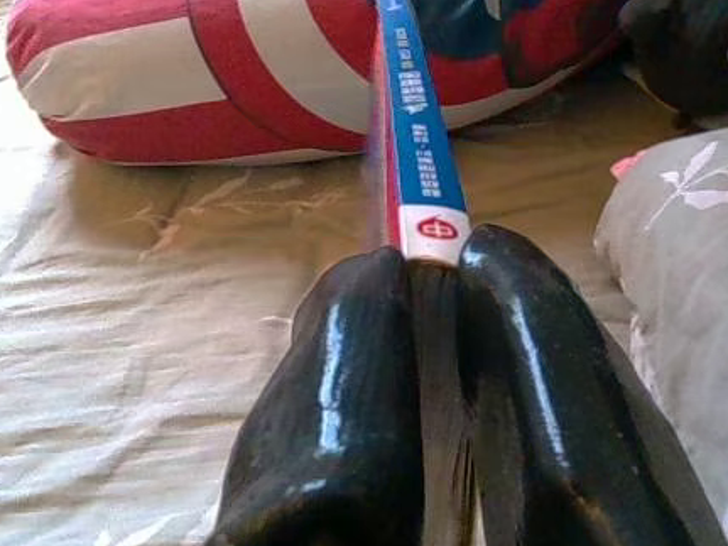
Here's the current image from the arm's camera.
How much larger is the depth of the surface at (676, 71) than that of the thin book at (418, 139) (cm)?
43.1 cm, approximately.
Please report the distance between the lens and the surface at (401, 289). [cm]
Around 7.6 cm.
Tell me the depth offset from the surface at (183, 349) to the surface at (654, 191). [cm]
My estimate is -9.1 cm.
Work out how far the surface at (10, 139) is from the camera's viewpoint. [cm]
It's about 86.0 cm away.
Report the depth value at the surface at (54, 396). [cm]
I'd estimate 54.5 cm.
